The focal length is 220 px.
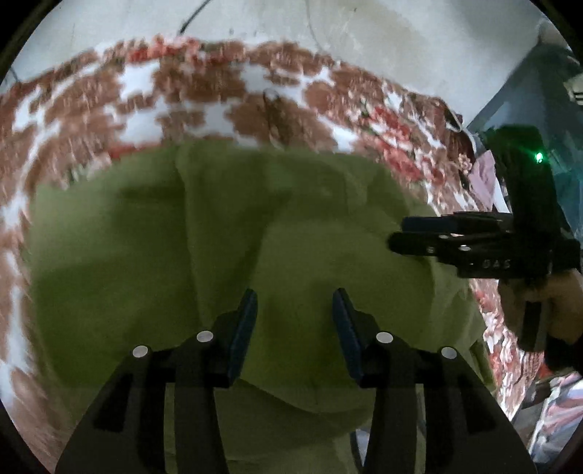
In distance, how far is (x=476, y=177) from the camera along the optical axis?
709 mm

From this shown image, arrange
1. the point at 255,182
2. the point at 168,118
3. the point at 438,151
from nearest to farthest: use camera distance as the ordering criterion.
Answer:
the point at 255,182, the point at 168,118, the point at 438,151

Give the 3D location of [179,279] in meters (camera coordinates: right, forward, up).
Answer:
(-0.095, 0.164, -0.032)

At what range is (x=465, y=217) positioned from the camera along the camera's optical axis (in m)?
0.17

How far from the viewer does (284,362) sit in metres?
0.15

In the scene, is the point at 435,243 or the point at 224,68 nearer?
the point at 435,243

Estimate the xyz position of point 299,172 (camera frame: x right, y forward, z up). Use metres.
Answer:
(0.004, 0.227, 0.072)

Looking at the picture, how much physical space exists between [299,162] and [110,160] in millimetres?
251

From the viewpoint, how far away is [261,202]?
0.664 ft

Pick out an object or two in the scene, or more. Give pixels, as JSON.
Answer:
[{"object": "pale wall", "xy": [364, 32]}]

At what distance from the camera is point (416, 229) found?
0.676ft

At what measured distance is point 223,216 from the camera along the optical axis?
0.609 feet

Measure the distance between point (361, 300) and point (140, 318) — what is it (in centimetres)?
18.5

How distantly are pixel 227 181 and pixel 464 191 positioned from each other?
0.83m

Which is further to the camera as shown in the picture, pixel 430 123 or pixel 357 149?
pixel 430 123

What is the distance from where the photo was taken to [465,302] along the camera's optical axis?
0.905ft

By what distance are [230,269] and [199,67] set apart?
18.19 inches

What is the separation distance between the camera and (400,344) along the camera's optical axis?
0.07m
